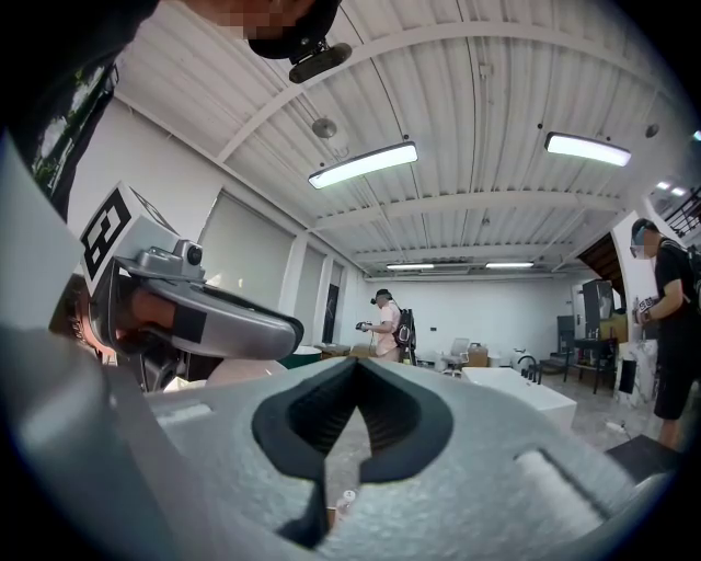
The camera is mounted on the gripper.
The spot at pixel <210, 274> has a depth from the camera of 1.94 m.
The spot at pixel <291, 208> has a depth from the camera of 2.79 m.
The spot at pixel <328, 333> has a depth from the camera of 4.46 m.
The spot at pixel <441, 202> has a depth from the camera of 2.18 m.
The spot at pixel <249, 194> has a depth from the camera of 2.29 m.
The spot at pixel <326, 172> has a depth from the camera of 1.66 m.
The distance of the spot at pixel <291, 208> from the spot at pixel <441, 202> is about 2.52 m.
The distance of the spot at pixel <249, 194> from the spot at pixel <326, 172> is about 1.56 m.
